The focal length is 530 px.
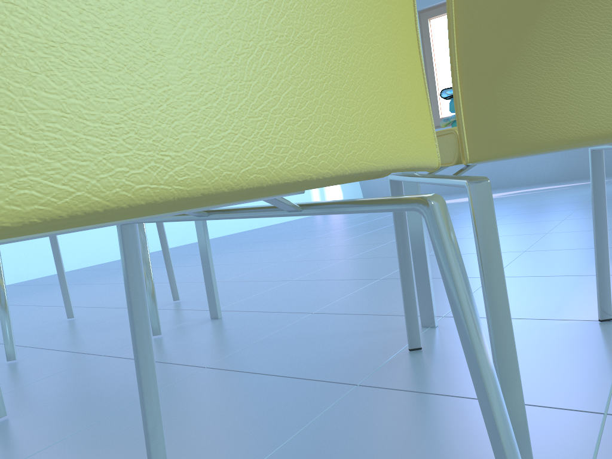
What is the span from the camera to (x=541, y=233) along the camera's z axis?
2121mm

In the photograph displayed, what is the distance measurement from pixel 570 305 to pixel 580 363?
1.09 ft

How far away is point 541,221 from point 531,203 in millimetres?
990

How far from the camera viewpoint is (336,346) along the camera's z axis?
3.53ft

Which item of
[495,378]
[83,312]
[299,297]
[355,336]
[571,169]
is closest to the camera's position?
[495,378]

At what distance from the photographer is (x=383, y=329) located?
3.77 feet

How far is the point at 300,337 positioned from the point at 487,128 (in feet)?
2.44

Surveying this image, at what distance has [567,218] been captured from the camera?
246 centimetres

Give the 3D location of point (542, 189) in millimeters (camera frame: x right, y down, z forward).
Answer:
(1980, -332, 4429)

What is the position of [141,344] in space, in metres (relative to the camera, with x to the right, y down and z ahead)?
(-0.19, 0.13, 0.62)

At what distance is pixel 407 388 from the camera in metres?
0.82

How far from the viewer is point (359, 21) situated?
26 centimetres

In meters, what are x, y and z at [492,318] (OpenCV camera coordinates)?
(0.19, 0.09, 0.54)

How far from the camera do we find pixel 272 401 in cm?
84

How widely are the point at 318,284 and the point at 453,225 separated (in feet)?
4.44

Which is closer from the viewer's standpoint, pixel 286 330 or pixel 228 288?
pixel 286 330

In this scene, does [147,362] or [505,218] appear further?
[505,218]

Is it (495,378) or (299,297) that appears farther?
(299,297)

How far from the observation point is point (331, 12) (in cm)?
24

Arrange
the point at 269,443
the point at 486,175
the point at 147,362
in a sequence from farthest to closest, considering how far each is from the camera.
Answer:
the point at 486,175, the point at 269,443, the point at 147,362

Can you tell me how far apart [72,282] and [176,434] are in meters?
2.29

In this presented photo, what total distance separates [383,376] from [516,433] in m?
0.36

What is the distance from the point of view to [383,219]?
3.87 m
